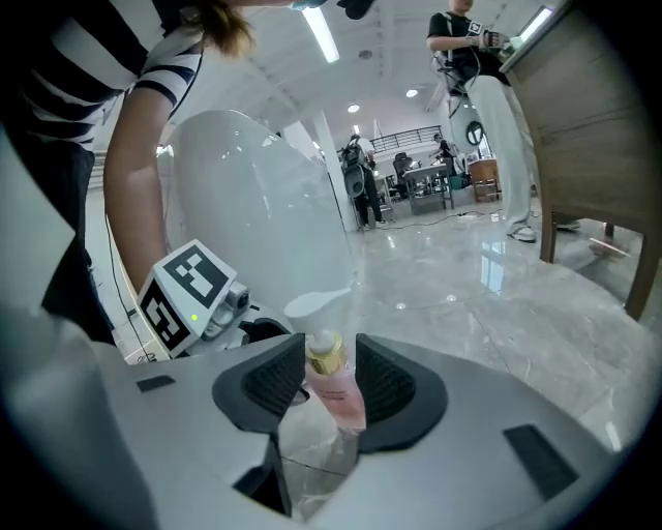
Between pixel (363, 200) and pixel (413, 198), how far is it?
(A) 40.3 in
(B) 178.2 in
(C) 84.7 in
(D) 374.7 in
-> (A)
How far is pixel (275, 325) from me, looking through this camera?
(A) 7.3 in
(B) 3.6 in
-> (A)
Work out how far pixel (354, 272) is from the camera's viewpoint.
(A) 16.3 in
(B) 33.8 in
-> (B)
How far is it from pixel (347, 253) over to pixel (354, 272)?
(A) 1.5 in
(B) 8.2 in
(C) 4.7 in
(D) 2.7 in
-> (C)
Which is the closer of the two, pixel (363, 200) or pixel (347, 321)?
(A) pixel (347, 321)
(B) pixel (363, 200)
-> (A)
Distance of pixel (347, 253) from the lens?
(A) 16.6 in
(B) 32.7 in
(C) 126.8 in
(D) 64.3 in
-> (B)
what depth is pixel (343, 197) at
(A) 60.4 in
(B) 111.4 in
-> (B)
